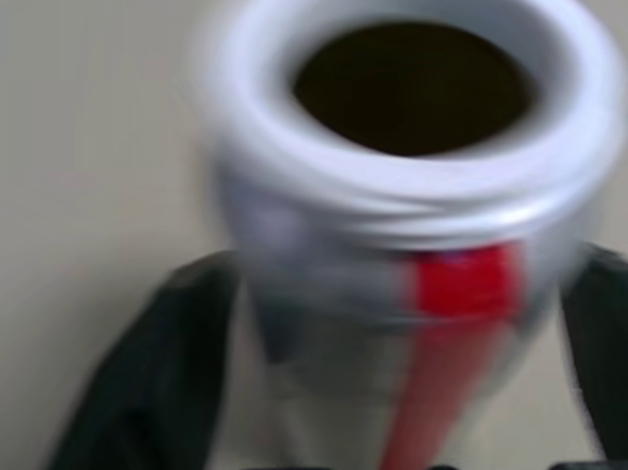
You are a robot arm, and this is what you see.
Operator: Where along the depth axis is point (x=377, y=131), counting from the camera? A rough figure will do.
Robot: 10cm
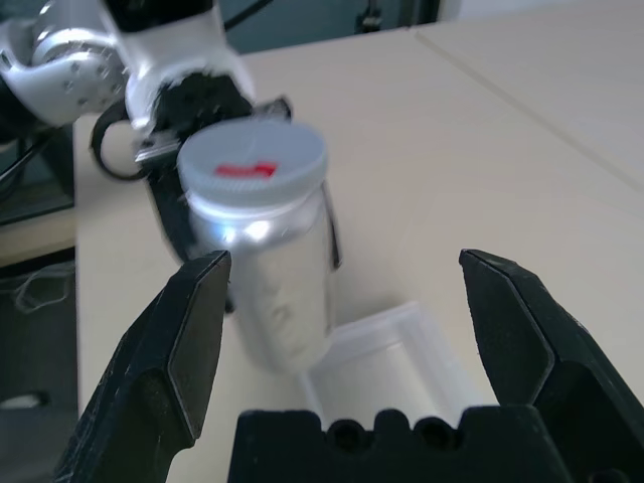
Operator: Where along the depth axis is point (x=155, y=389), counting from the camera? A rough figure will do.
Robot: 7cm
